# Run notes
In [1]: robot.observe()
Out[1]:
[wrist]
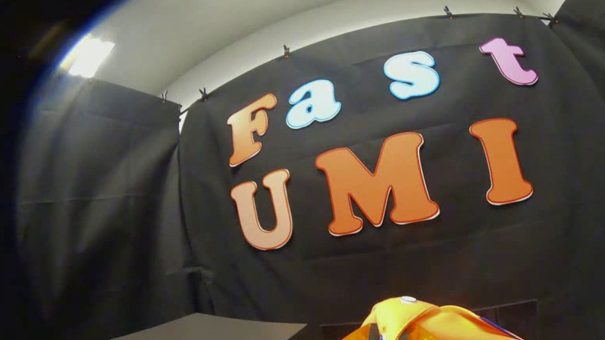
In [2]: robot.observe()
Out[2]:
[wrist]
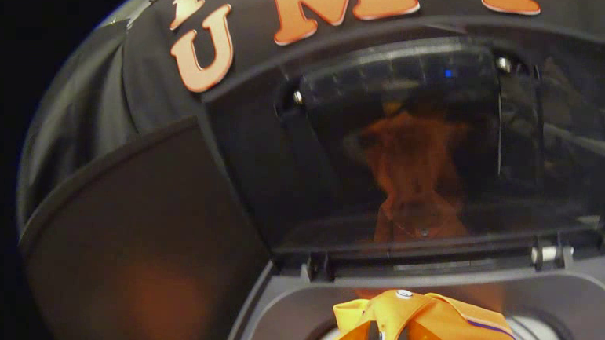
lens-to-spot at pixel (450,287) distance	16.3 centimetres
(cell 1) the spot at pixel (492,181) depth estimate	60.6 centimetres
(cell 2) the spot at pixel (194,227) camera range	26.5 centimetres
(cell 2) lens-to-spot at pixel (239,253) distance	28.6 centimetres
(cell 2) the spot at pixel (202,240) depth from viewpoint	26.3 centimetres
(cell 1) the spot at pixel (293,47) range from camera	133.8 centimetres
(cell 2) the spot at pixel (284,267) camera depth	29.6 centimetres
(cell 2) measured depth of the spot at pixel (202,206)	28.4 centimetres
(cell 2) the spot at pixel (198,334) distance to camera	19.3 centimetres
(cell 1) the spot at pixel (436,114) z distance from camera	74.5 centimetres
